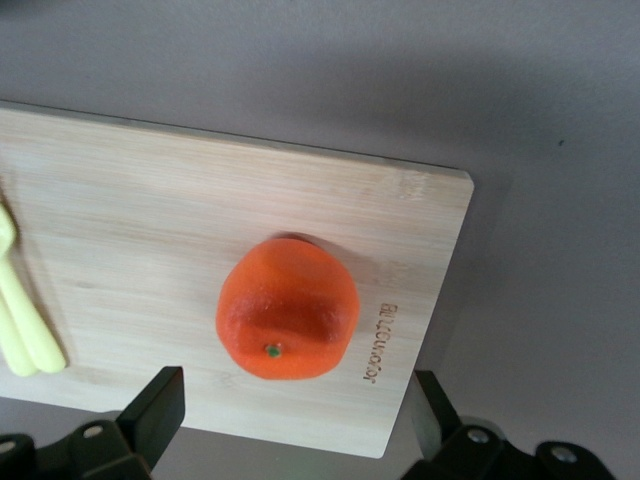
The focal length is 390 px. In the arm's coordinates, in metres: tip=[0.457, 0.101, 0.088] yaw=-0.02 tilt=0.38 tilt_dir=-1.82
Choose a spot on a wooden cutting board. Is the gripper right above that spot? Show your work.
Wooden cutting board: at (136, 215)
Going straight down, the gripper lands at: (306, 350)
Offset right in the image ≈ -0.104 m
Offset up in the image ≈ 0.048 m
Image right, in the arm's axes = (cos(yaw), sin(yaw)) = (cos(-0.02), sin(-0.02)) = (1.000, -0.020)
Image up, in the arm's axes = (-sin(yaw), cos(yaw)) = (0.020, 1.000)
Move = offset right × image right + offset up × image up = -0.104 × (1.000, -0.020) + 0.048 × (0.020, 1.000) = (-0.103, 0.050) m
Target = tip + move = (0.457, 0.101) + (-0.103, 0.050) = (0.354, 0.151) m
Distance to move = √((-0.103)² + 0.050²) = 0.114 m
Lined up (within 0.02 m)? 0.114 ≥ 0.02, so no
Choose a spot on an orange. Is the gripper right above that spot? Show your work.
Orange: at (287, 314)
Going straight down, the gripper lands at: (306, 350)
Offset right in the image ≈ -0.008 m
Offset up in the image ≈ 0.021 m
Image right, in the arm's axes = (cos(yaw), sin(yaw)) = (cos(-0.02), sin(-0.02)) = (1.000, -0.020)
Image up, in the arm's axes = (-sin(yaw), cos(yaw)) = (0.020, 1.000)
Move = offset right × image right + offset up × image up = -0.008 × (1.000, -0.020) + 0.021 × (0.020, 1.000) = (-0.008, 0.021) m
Target = tip + move = (0.457, 0.101) + (-0.008, 0.021) = (0.449, 0.122) m
Distance to move = √((-0.008)² + 0.021²) = 0.022 m
Lined up (within 0.02 m)? 0.022 ≥ 0.02, so no
